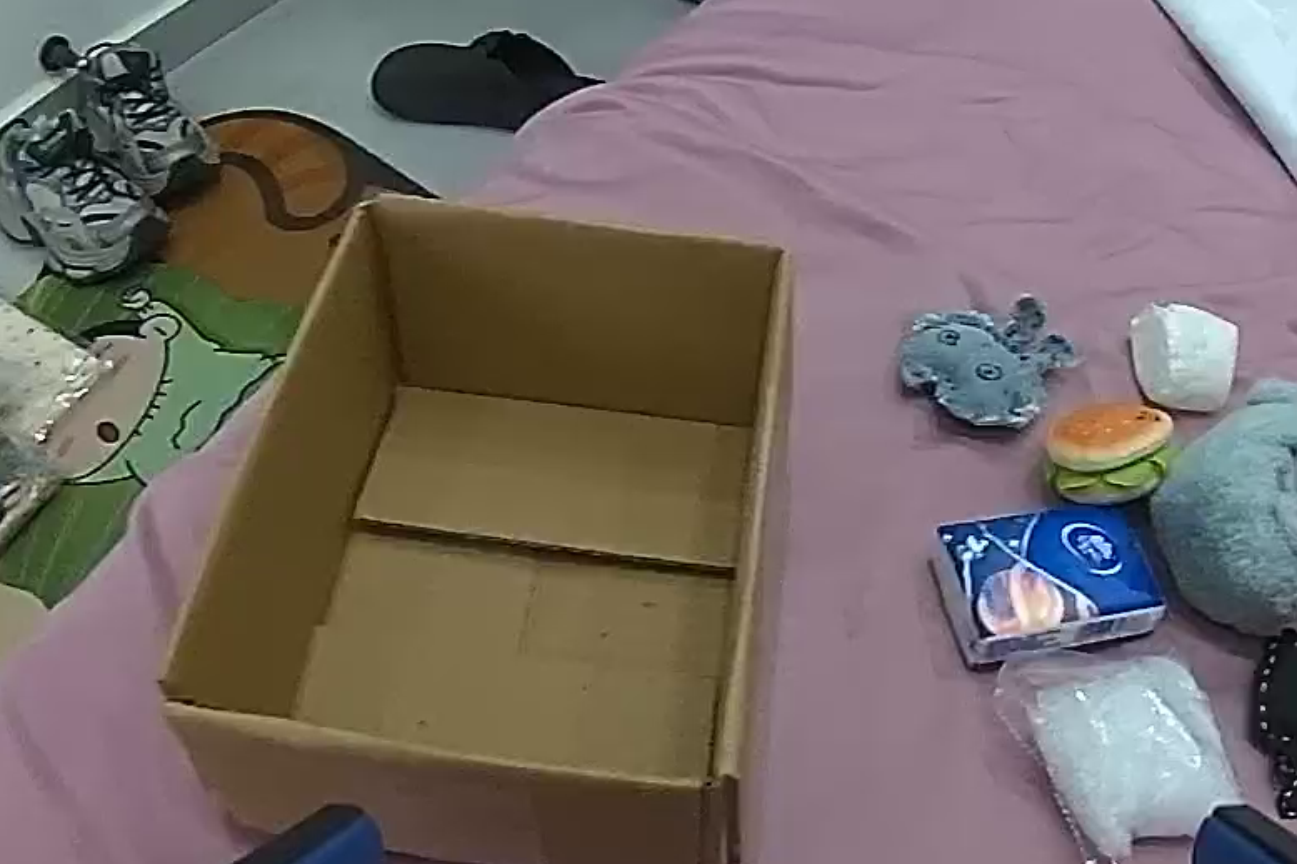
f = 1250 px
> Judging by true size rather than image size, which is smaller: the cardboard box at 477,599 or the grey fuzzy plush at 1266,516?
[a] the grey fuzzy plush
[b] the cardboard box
[a]
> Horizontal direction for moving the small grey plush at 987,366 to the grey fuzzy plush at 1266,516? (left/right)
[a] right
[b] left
[a]
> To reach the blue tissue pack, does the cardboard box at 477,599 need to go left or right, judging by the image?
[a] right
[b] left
[a]
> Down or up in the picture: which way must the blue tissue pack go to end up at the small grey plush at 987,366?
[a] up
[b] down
[a]
